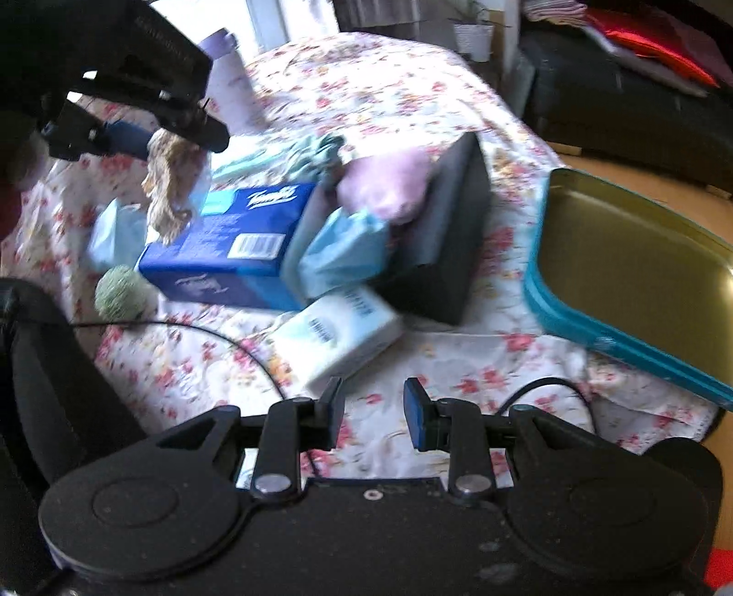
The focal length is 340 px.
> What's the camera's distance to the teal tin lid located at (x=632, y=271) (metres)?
0.258 m.
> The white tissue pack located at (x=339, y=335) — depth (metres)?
0.211 m.
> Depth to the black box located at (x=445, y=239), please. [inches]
7.9 in.
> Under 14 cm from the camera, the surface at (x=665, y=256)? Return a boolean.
False
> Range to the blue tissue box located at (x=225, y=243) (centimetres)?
23.1 cm.
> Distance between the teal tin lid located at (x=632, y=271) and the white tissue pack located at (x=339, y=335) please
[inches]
10.9 in.
